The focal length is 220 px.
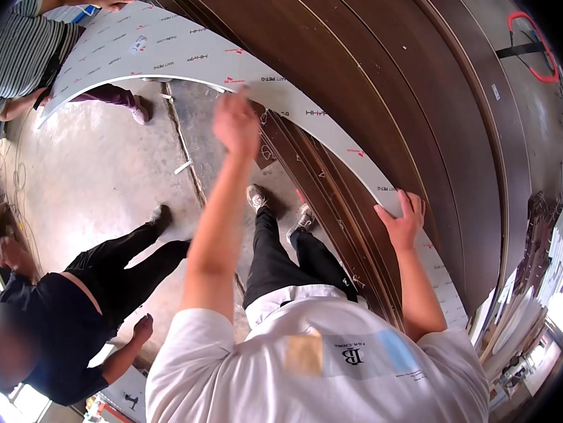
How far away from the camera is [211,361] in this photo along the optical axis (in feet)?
0.66

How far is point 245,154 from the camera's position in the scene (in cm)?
40.8

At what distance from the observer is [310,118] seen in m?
0.43

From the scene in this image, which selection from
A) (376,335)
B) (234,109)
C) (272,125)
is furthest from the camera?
(272,125)

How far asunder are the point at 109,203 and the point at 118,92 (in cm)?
87.3

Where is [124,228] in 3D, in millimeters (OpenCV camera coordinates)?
(-1242, 136, 1391)

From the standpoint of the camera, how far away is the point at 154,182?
1.35m

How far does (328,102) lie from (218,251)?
38.0 centimetres

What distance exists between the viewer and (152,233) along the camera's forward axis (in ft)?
4.31

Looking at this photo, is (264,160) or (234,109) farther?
(264,160)

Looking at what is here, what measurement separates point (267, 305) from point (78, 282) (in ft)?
2.16

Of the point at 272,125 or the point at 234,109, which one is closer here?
the point at 234,109

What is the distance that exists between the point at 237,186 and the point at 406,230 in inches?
15.30

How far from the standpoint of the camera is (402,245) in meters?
0.45

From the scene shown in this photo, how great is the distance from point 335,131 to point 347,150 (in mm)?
49

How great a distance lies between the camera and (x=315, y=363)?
21.6 centimetres

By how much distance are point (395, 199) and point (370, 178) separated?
0.08 m

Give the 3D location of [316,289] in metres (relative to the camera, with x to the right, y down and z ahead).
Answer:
(0.104, 0.226, 0.597)

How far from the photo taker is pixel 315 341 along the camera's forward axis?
0.26 meters

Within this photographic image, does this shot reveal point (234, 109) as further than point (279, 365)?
Yes

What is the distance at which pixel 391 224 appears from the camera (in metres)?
0.47

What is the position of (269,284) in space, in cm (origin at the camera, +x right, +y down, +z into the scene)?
(-3.5, 21.8, 62.6)

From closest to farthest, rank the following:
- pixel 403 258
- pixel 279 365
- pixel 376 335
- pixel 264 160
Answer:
pixel 279 365
pixel 376 335
pixel 403 258
pixel 264 160
